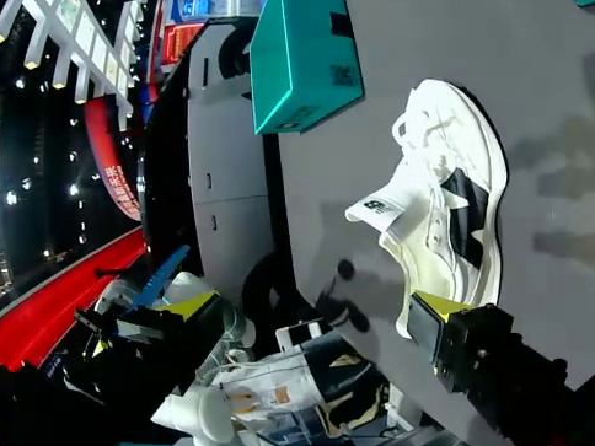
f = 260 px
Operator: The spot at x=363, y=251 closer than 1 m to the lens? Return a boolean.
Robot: True
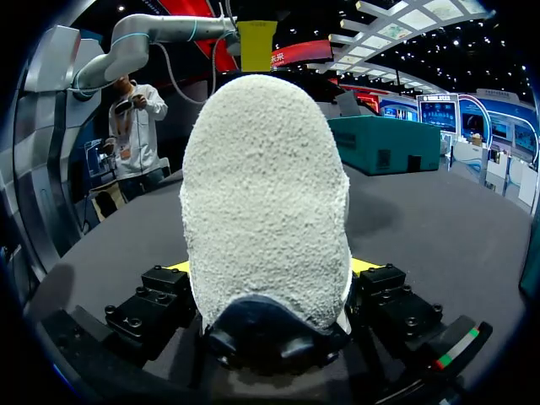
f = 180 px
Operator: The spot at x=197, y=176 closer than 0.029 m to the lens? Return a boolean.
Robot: False
